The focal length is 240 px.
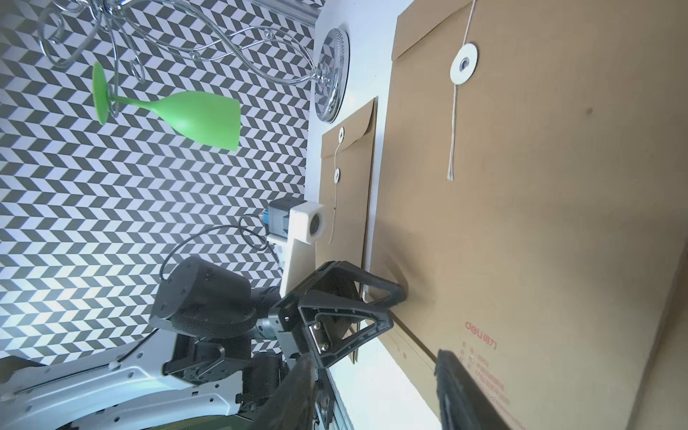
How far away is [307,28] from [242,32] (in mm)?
172

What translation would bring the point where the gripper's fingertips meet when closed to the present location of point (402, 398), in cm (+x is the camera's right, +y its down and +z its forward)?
(3.5, 10.7, 13.9)

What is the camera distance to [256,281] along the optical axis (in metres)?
0.726

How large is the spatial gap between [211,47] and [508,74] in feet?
2.284

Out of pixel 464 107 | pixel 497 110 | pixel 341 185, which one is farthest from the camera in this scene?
pixel 341 185

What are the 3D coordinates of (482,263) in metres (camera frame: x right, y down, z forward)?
(0.080, 0.023, 0.158)

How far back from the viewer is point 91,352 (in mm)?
587

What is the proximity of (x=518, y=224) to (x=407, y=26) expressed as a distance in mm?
218

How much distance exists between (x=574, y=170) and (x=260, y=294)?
0.263 meters

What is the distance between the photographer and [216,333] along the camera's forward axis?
0.725 ft

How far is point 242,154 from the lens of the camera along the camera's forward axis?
0.643 m

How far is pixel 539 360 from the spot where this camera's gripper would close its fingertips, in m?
0.095

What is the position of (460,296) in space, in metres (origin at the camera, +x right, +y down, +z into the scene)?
(0.072, 0.048, 0.172)

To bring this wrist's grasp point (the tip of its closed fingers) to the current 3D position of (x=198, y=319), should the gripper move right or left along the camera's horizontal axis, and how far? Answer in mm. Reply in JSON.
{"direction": "left", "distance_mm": 149}

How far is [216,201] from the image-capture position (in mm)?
637

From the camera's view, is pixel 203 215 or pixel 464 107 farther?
pixel 203 215

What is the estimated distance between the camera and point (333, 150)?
1.404 feet

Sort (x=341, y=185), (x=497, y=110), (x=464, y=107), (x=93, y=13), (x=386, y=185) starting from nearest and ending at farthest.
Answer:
(x=497, y=110)
(x=464, y=107)
(x=386, y=185)
(x=341, y=185)
(x=93, y=13)

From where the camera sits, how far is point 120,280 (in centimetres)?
58.1

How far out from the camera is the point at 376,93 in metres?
0.301

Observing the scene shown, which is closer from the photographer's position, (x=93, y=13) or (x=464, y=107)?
(x=464, y=107)

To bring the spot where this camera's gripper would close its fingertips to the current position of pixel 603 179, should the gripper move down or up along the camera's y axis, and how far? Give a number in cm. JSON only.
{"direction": "up", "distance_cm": 7.0}

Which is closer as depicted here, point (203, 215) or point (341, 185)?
point (341, 185)

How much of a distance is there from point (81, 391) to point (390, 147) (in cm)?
43.5

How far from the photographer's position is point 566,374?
114mm

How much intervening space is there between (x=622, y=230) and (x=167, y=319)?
1.002ft

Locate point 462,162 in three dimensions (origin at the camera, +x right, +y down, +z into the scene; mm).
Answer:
(74, -42, 175)
